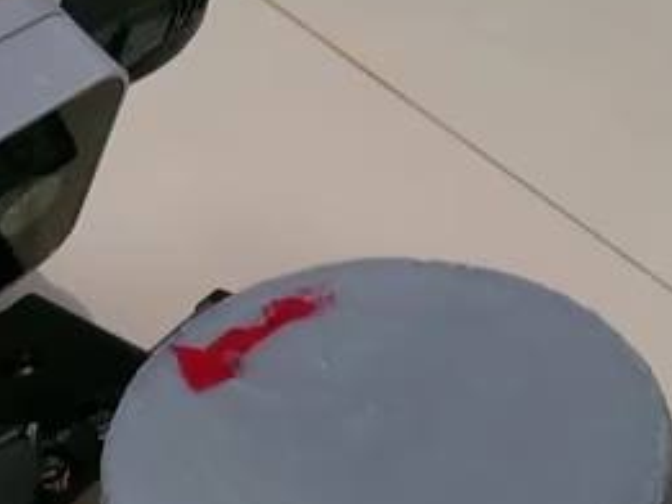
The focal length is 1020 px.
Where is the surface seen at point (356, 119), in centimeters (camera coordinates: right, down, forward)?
(0.9, -6.1, 48.7)

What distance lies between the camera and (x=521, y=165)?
444 mm

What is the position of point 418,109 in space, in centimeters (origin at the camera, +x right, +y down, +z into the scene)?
(3.9, -6.7, 49.4)

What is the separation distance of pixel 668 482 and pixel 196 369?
41mm

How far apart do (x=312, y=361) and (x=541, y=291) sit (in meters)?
0.023

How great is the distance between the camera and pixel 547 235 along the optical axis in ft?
1.320

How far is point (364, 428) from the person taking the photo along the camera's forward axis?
83 millimetres

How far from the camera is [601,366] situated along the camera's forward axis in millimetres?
88

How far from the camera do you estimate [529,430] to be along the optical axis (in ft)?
0.269

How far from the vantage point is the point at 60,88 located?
10.7cm

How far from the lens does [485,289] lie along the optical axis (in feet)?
0.318

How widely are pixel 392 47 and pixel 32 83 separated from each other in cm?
45.1

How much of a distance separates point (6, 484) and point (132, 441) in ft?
0.038

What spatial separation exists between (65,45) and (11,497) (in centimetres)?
4.9

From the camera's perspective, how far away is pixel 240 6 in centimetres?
60.4

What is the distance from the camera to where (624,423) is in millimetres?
83

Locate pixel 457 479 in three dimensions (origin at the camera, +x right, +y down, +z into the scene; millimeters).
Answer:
(9, 18, 78)
